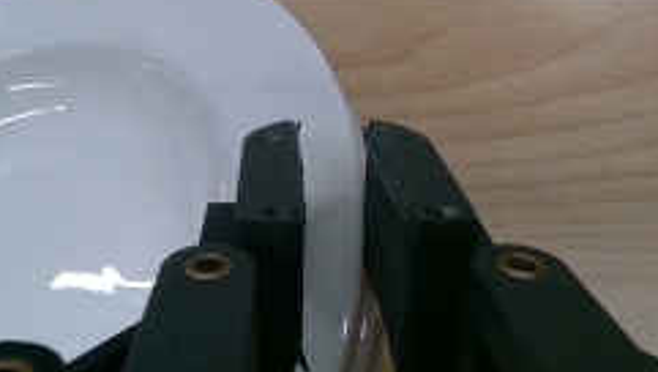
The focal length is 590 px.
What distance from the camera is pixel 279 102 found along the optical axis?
0.406ft

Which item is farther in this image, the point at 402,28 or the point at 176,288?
the point at 402,28

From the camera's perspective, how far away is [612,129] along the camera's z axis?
168 millimetres

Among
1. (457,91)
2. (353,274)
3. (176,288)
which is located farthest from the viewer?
(457,91)

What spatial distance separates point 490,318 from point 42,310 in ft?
0.42

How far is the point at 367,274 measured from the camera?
9.3cm

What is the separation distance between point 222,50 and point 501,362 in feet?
0.34

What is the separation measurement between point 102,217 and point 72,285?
0.065ft

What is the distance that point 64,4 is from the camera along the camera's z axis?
0.17 meters

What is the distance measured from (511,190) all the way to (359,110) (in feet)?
0.18

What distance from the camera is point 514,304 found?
0.221ft

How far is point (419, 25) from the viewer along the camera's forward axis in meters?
0.20

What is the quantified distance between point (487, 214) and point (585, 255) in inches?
1.00

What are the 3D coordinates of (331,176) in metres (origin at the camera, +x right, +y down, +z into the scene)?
(0.000, -0.002, 0.104)

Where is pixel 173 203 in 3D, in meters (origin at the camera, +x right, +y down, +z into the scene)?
(-0.040, 0.005, 0.152)

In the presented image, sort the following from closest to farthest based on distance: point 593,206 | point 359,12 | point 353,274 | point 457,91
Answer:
point 353,274, point 593,206, point 457,91, point 359,12

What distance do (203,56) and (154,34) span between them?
23 mm

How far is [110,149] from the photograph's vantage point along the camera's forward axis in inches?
6.61

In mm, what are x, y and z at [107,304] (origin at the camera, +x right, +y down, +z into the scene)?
(-56, 30, 148)

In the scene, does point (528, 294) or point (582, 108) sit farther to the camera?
point (582, 108)

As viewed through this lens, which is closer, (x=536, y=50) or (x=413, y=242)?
(x=413, y=242)

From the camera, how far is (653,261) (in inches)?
5.82

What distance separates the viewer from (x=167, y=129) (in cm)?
15.9
